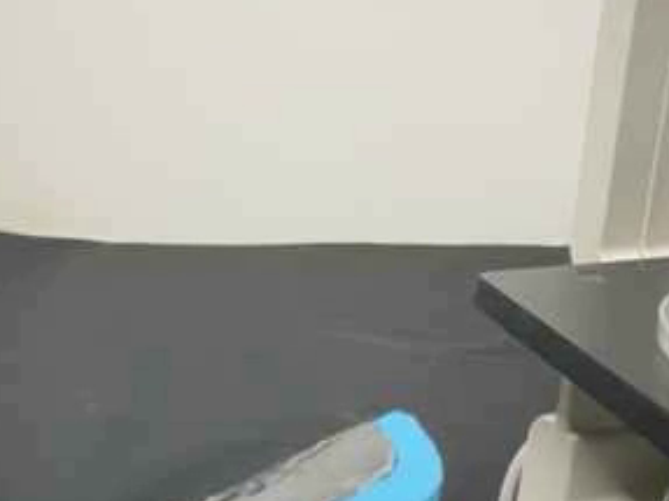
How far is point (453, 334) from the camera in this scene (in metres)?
0.747

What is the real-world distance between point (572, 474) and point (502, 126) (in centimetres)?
58.2

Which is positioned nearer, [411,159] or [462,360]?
[462,360]

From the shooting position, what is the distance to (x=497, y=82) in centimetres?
90.1

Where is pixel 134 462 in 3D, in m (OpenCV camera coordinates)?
(-0.113, 0.120, 0.560)

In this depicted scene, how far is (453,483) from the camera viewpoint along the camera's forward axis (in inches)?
21.49

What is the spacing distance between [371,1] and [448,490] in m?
0.478

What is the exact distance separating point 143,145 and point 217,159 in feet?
0.223

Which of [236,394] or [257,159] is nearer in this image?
[236,394]

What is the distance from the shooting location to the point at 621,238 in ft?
1.363

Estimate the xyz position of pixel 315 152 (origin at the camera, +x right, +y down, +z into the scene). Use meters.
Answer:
(-0.017, -0.088, 0.916)

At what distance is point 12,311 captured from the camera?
773 millimetres

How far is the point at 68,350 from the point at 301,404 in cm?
18.3

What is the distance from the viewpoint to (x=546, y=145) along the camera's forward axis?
92.0 centimetres

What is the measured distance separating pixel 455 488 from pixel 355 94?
44.7 centimetres

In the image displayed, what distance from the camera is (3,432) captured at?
590mm

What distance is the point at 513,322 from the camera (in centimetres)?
33.2

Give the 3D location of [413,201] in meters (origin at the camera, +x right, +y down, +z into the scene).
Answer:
(0.072, -0.044, 0.933)

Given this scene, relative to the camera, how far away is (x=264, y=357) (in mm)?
700

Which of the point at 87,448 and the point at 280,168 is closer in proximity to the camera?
the point at 87,448

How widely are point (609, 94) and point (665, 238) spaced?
65mm
